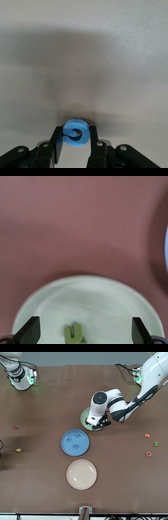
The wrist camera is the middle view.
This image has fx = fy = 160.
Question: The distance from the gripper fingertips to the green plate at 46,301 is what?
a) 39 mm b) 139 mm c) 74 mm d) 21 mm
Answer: c

